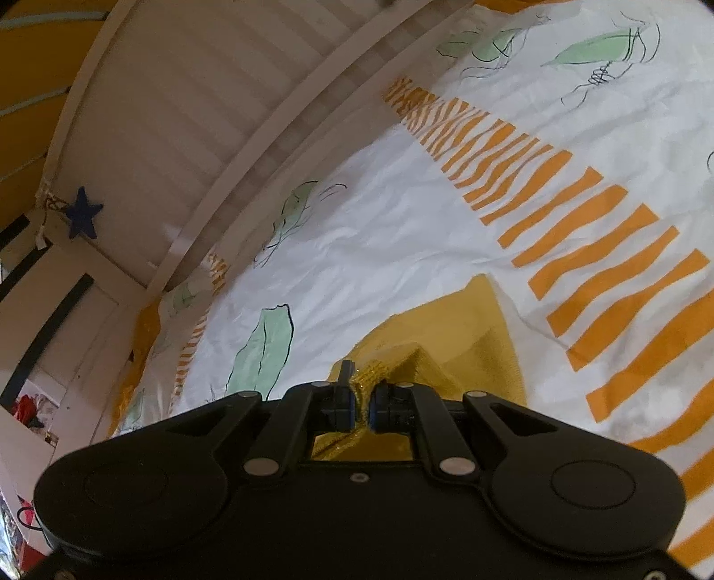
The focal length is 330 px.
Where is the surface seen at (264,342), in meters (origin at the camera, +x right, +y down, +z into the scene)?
(-0.145, 0.074, 0.480)

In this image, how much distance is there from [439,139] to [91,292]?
1.371 meters

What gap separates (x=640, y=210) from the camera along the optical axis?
0.136m

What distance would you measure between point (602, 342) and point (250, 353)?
47.8 centimetres

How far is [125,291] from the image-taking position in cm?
115.9

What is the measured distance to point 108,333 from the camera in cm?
101.0

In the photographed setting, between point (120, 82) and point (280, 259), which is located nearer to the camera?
point (280, 259)

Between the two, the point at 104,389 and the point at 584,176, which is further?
the point at 104,389

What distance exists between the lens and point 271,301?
1.763 feet

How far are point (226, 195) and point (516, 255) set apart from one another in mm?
1016

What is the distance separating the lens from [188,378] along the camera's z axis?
0.685 meters

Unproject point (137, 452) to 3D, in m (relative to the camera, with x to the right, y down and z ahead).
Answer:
(-0.047, 0.033, 0.052)

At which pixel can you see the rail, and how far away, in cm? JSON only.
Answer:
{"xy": [286, 132], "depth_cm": 92.1}

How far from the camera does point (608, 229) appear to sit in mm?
150

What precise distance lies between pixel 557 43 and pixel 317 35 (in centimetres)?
73.3

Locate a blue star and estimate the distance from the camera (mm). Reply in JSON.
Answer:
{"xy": [84, 217], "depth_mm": 988}

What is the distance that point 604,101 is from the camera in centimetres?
18.9

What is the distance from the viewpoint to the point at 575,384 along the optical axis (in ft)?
0.409

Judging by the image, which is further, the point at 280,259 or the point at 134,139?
the point at 134,139
